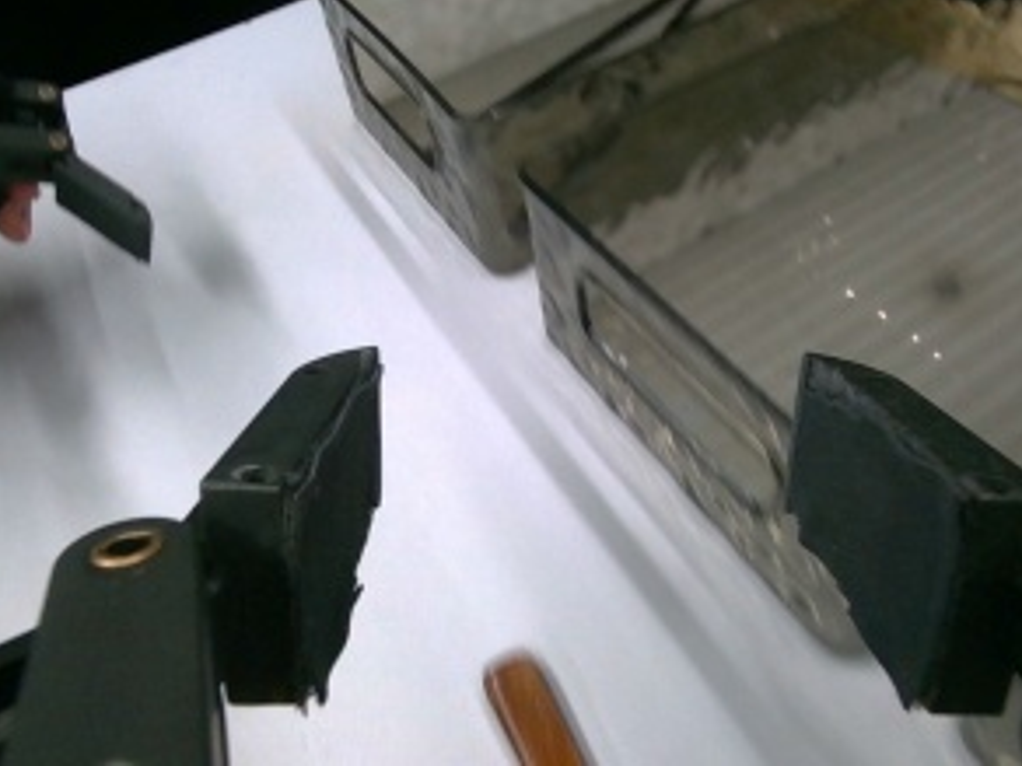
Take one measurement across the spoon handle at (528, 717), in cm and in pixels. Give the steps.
Real span ≈ 1.4 cm
Edges: (506, 728), (556, 704)
Apparent span = √((556 - 506)² + (728 - 704)²) = 55 px
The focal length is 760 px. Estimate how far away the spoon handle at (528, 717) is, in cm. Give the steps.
Depth = focal length · real span / apparent span = 760 · 1.4 / 55 = 19.3 cm
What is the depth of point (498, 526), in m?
0.237
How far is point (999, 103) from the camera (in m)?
0.334
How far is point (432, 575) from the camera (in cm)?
23.1
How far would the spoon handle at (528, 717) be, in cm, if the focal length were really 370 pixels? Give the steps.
Depth = focal length · real span / apparent span = 370 · 1.4 / 55 = 9.4 cm
